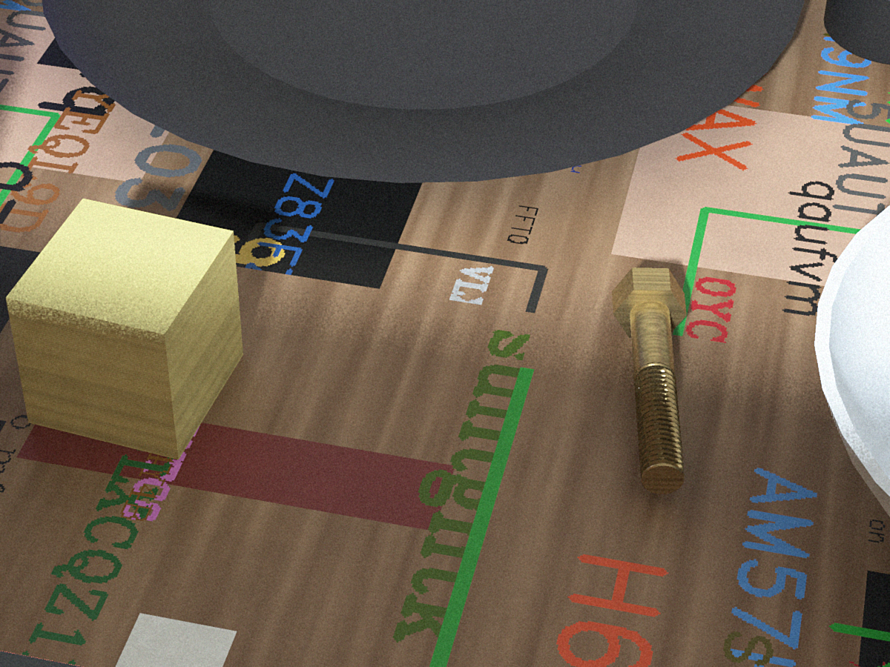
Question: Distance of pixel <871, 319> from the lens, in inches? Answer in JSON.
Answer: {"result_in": 17.7}

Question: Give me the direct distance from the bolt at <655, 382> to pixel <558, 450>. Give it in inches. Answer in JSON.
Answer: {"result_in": 1.1}

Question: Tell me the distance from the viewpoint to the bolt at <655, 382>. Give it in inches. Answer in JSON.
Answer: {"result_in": 18.0}

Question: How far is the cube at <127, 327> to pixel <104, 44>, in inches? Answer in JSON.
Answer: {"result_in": 6.1}

